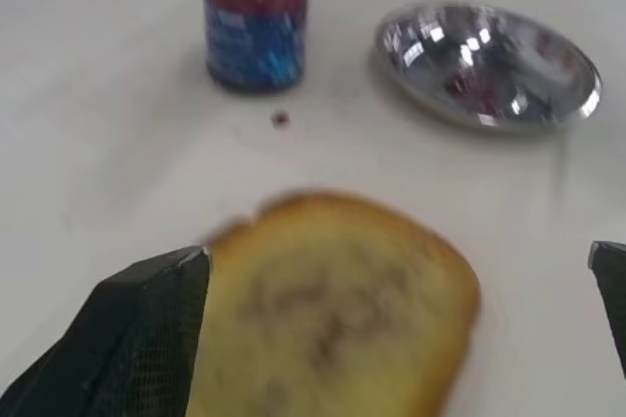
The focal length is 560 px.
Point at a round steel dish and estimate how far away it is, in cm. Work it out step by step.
Pixel: (480, 65)
Endpoints: (376, 40), (600, 96)
Span in pixels = sqrt((600 - 376)^2 + (96 - 40)^2) = 231 px
Actual span ≈ 14.0 cm
Depth = focal length * actual span / span in pixels = 560 * 14.0 / 231 = 33.9 cm
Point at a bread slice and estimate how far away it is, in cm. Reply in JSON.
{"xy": [343, 307], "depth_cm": 20.1}
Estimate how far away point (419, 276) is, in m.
0.217
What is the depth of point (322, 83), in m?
0.343
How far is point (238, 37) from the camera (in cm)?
30.5
